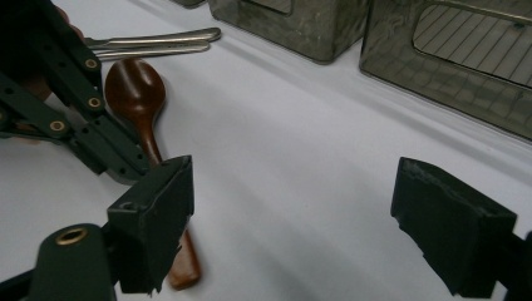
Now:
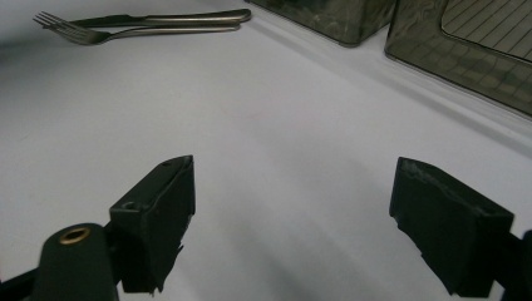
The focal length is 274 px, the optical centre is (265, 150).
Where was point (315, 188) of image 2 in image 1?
[294, 223]
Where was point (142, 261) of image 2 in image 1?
on the gripper
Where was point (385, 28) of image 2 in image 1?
[358, 43]
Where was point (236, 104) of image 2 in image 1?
[207, 132]
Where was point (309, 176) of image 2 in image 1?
[287, 209]
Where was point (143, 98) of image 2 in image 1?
hidden
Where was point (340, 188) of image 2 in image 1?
[320, 222]
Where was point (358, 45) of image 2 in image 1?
[332, 62]
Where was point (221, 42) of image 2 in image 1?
[190, 63]
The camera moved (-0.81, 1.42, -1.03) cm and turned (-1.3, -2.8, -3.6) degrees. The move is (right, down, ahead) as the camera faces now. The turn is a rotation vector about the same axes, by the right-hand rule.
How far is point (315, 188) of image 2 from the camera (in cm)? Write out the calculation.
Same point in image 1: (294, 223)
Lens distortion: small
Corrected for the turn = (294, 223) rotated by (1.3, 2.8, 3.6) degrees = (303, 219)
Shift in y = 219 - 188 = 31 px
Pixels from centre = 219 - 150 = 69 px
Depth = (focal length × move down - pixels from centre × move ahead) / shift = (274 × 1.42 - 69 × (-1.03)) / 31 = (389.08 - (-71.07)) / 31 = 460.15 / 31 = 14.8 cm
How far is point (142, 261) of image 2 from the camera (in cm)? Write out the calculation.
Same point in image 1: it moves with the camera, so can't triangulate
Depth ≈ 6.5 cm
